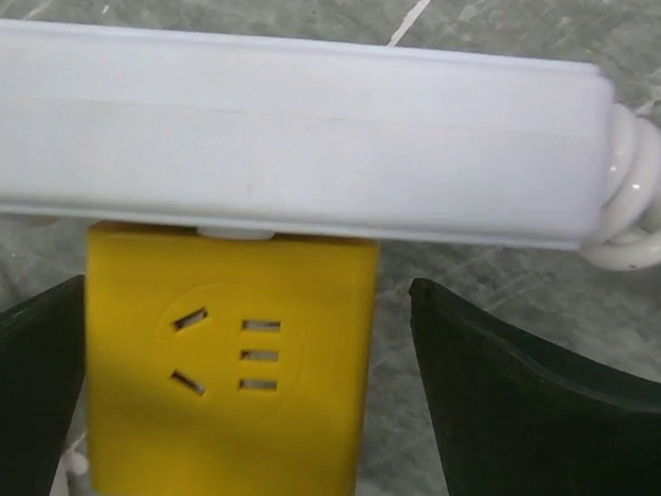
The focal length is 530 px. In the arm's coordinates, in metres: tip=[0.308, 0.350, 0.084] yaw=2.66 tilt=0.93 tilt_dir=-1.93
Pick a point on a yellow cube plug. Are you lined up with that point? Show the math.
Yellow cube plug: pixel (230, 360)
Where the gripper would land if it went straight down: (251, 289)
Gap right in the picture ≈ 0.007 m, ignoring height (the point only appears left of the landing spot because of the viewpoint)
Gap up in the picture ≈ -0.009 m
Picture right, in the arm's axes = (cos(yaw), sin(yaw)) = (cos(2.66), sin(2.66)) = (-0.886, 0.463)
Picture up, in the arm's axes = (-sin(yaw), cos(yaw)) = (-0.463, -0.886)
Move = gap right · picture right + gap up · picture up = 0.007 · (-0.886, 0.463) + (-0.009) · (-0.463, -0.886) = (-0.002, 0.011) m
Goal = tip + move = (0.308, 0.350) + (-0.002, 0.011) = (0.306, 0.361) m
Length of the move = √((-0.002)² + 0.011²) = 0.011 m
Lined up (within 0.02 m)? 0.011 < 0.02, so yes
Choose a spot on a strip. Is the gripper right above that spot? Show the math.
Strip: pixel (171, 127)
Where the gripper would land if it went straight down: (251, 289)
Gap right in the picture ≈ 0.005 m, ignoring height (the point only appears left of the landing spot because of the viewpoint)
Gap up in the picture ≈ 0.029 m
Picture right, in the arm's axes = (cos(yaw), sin(yaw)) = (cos(2.66), sin(2.66)) = (-0.886, 0.463)
Picture up, in the arm's axes = (-sin(yaw), cos(yaw)) = (-0.463, -0.886)
Move = gap right · picture right + gap up · picture up = 0.005 · (-0.886, 0.463) + 0.029 · (-0.463, -0.886) = (-0.018, -0.023) m
Goal = tip + move = (0.308, 0.350) + (-0.018, -0.023) = (0.290, 0.327) m
Length of the move = √((-0.018)² + (-0.023)²) = 0.029 m
Lined up (within 0.02 m)? 0.029 ≥ 0.02, so no
